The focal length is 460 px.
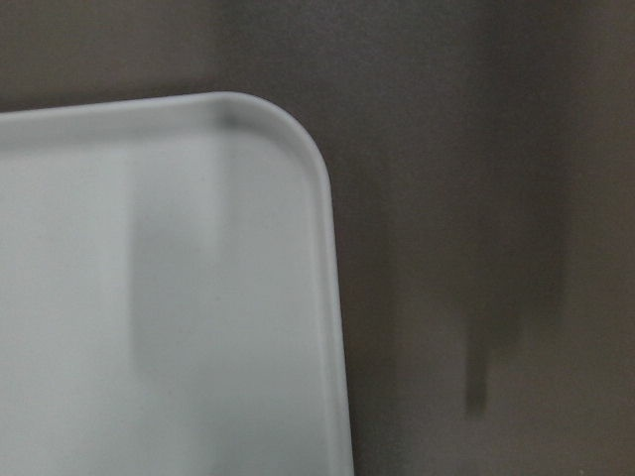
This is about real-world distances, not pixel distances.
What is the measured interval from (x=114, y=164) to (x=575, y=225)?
16.2 centimetres

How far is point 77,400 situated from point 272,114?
0.128 metres

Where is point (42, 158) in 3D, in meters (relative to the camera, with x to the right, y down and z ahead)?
(-0.098, -0.028, 0.162)

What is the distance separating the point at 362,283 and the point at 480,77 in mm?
81

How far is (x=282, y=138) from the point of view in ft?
0.520

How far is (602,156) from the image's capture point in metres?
0.155

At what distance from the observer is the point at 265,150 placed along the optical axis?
6.27 inches

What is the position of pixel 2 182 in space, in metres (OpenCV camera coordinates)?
(-0.113, -0.019, 0.164)

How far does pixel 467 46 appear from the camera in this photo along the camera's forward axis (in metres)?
0.153

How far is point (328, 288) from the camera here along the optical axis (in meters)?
0.163

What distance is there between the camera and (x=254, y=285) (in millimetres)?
165

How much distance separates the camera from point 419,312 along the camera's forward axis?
16.5cm

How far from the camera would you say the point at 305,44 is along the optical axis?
154 mm

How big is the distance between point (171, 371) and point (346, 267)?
0.247 feet

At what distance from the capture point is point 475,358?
0.166 meters

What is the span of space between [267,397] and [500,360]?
0.086 meters

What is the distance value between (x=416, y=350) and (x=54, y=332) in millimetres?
133

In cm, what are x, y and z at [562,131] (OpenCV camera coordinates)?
(8.2, -3.6, 15.5)
